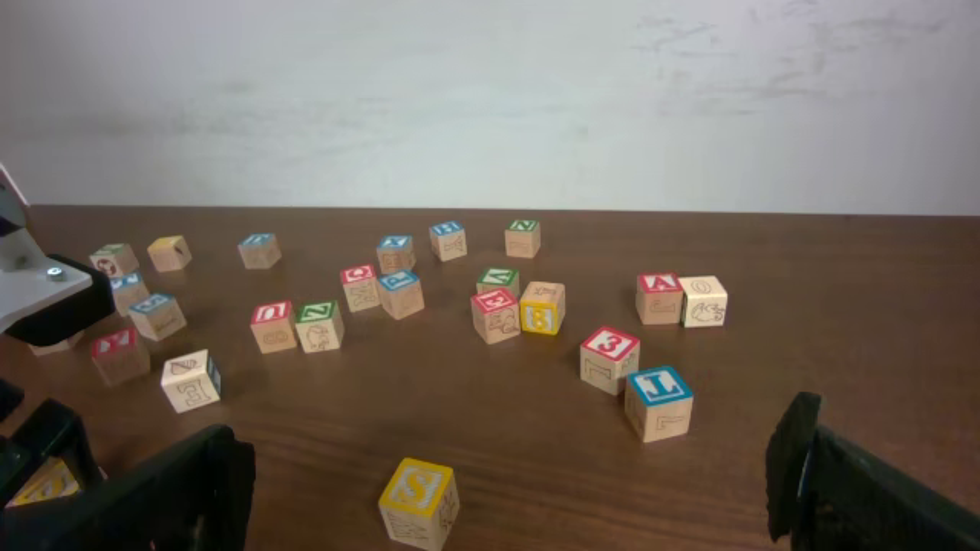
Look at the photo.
(1) If a tool must reach the red-and-white cube @ (610, 349) from the side facing the green-faced cube @ (317, 316), is that right or left, from the camera's view?
Solution: left
(2) Is pulling the red-and-white cube @ (610, 349) to the right in the photo a way to move it away from the green-faced cube @ (317, 316)?
Solution: yes
